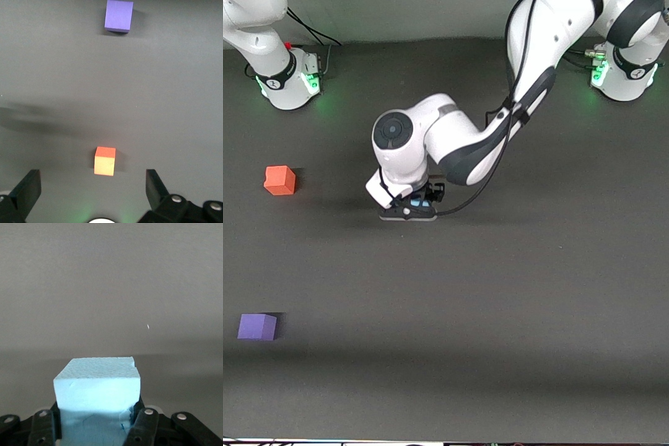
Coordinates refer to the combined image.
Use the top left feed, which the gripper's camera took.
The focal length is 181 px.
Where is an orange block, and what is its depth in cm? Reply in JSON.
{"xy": [105, 161], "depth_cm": 54.0}
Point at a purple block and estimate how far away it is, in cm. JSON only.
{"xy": [118, 15], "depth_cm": 42.1}
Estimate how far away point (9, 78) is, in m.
0.557
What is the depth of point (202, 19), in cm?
45.5
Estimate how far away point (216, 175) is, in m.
0.581
